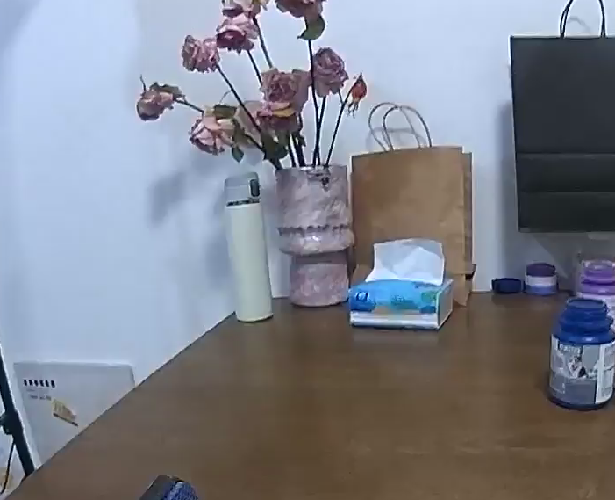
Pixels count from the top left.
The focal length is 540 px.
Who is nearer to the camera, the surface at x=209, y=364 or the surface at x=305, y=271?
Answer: surface at x=209, y=364
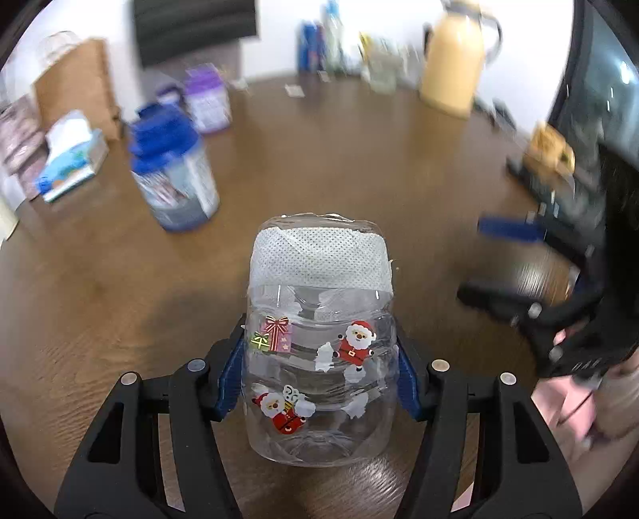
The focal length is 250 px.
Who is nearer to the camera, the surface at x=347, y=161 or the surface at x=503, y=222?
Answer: surface at x=503, y=222
